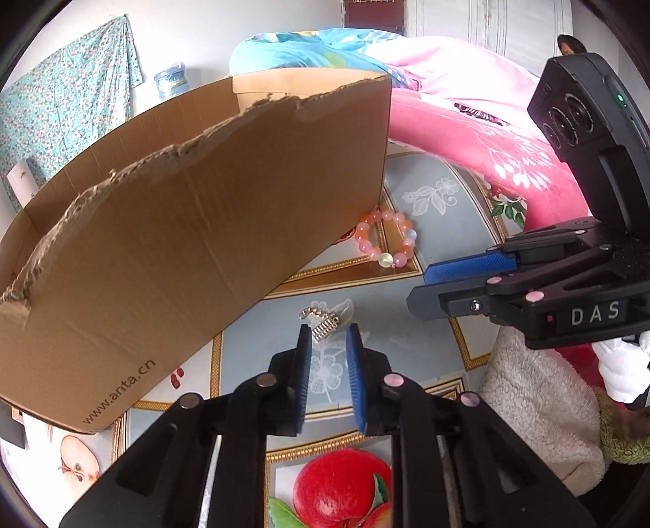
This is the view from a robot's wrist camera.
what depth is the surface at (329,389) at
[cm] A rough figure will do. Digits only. 12
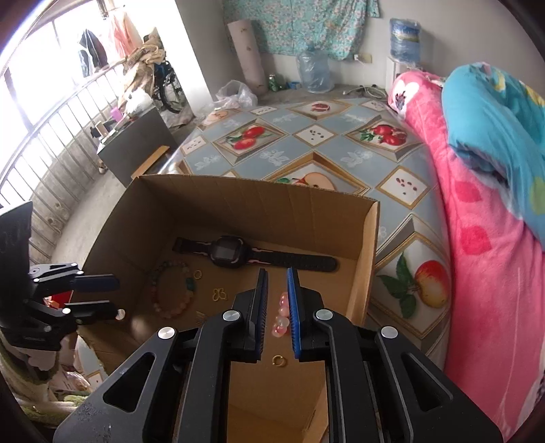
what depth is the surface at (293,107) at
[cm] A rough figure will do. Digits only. 49
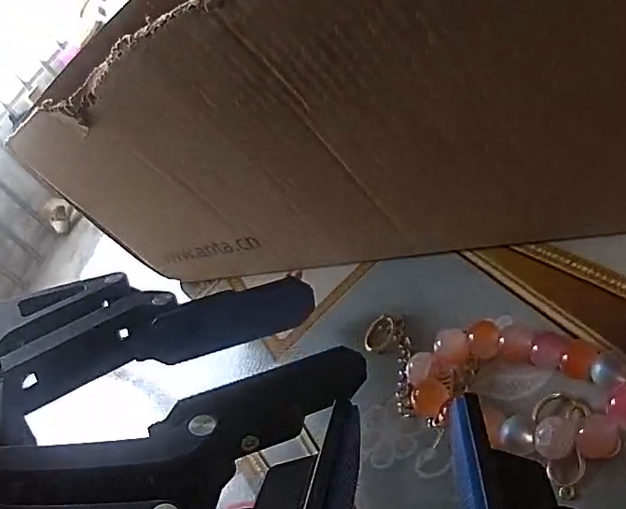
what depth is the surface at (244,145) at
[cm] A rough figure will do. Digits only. 17
